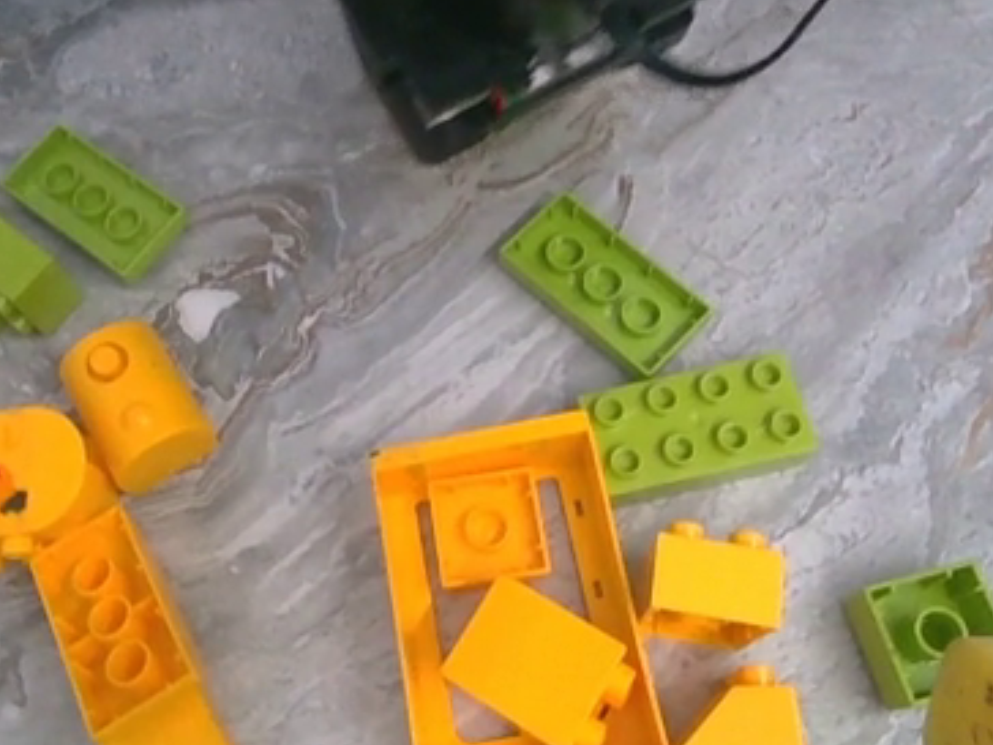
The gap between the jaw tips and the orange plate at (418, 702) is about 210 mm.
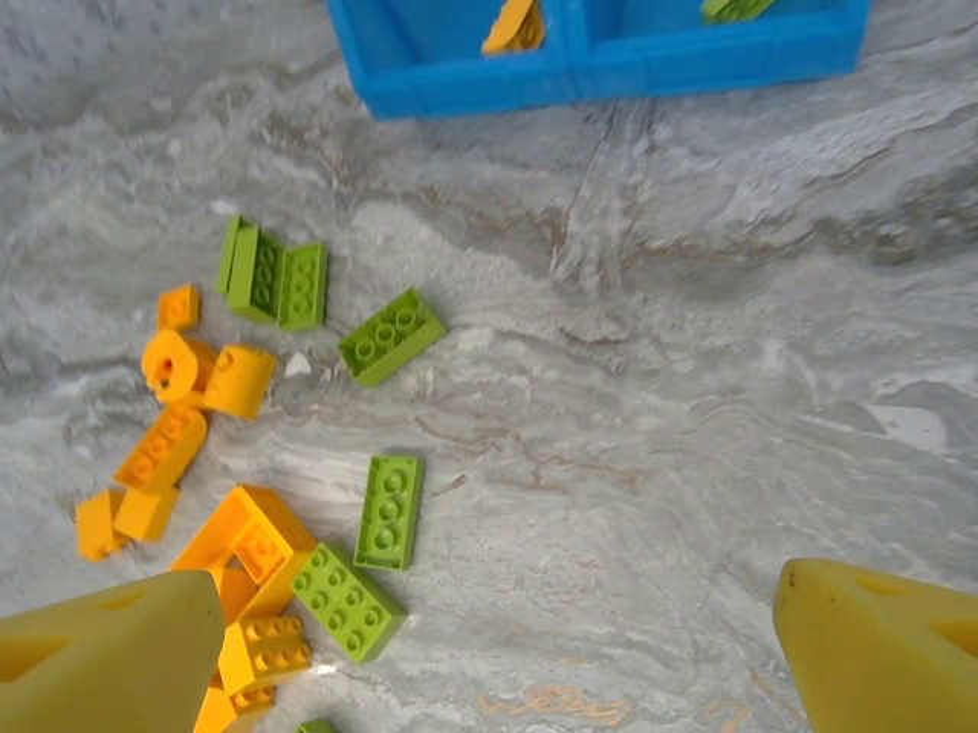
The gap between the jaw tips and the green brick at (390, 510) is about 268 mm.
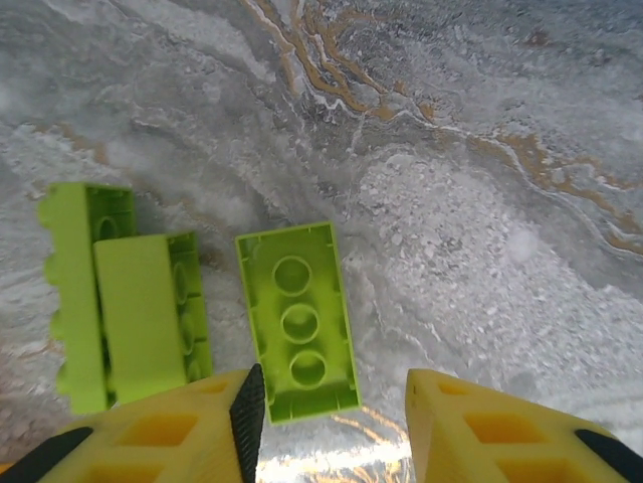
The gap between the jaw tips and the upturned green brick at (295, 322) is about 40 mm.
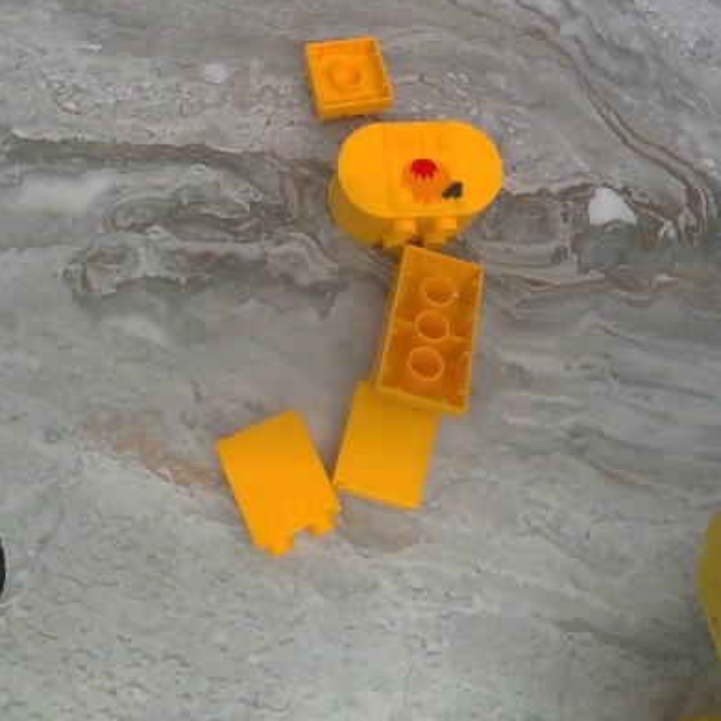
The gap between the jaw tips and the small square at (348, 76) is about 246 mm.
